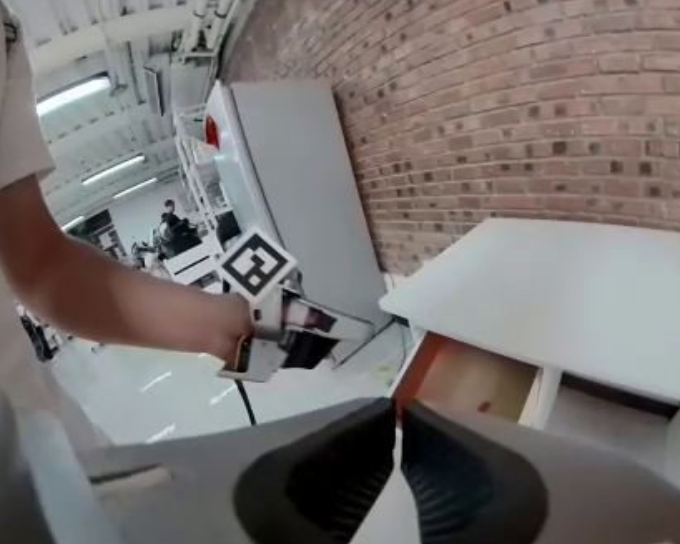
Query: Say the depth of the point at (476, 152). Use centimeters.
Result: About 78.3 cm
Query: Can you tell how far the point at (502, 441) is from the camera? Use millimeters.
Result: About 58 mm
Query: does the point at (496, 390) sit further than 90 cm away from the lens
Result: No
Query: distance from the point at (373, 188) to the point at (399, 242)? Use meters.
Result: About 0.332 m
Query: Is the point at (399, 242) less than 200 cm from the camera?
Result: Yes
